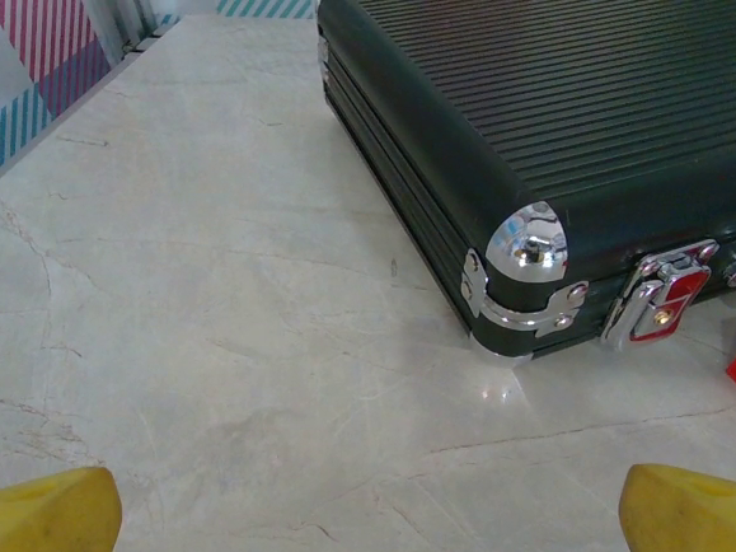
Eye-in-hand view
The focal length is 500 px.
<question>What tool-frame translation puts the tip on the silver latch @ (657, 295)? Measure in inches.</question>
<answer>3.3 inches right, 0.5 inches up, 2.4 inches forward</answer>
